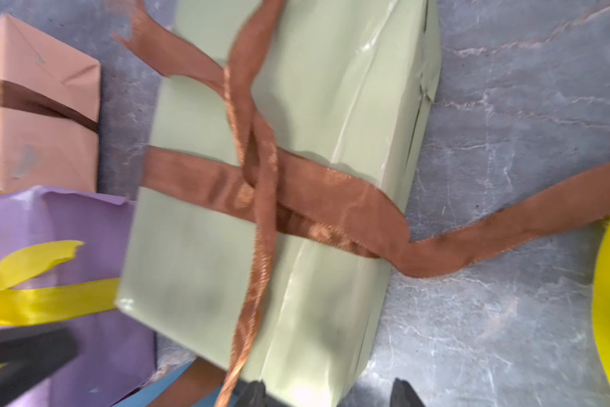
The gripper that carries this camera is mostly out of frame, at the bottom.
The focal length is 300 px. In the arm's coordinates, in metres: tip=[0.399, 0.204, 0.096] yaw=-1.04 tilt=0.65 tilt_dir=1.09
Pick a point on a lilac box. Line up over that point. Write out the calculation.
Lilac box: at (82, 230)
Going straight down, the gripper lands at: (348, 375)
Offset right in the image ~ -0.177 m
Offset up in the image ~ 0.055 m
Image right, in the arm's axes = (cos(yaw), sin(yaw)) = (cos(-1.04), sin(-1.04)) = (0.506, -0.862)
Image up, in the arm's axes = (-sin(yaw), cos(yaw)) = (0.862, 0.506)
Move = offset right * image right + offset up * image up = -0.177 * (0.506, -0.862) + 0.055 * (0.862, 0.506) = (-0.042, 0.180) m
New position = tip + move = (0.399, 0.204) + (-0.042, 0.180) = (0.357, 0.384) m
Length of the move = sqrt((-0.042)**2 + 0.180**2) = 0.185 m
Lined up before moving (within 0.02 m)? 0.185 >= 0.02, so no
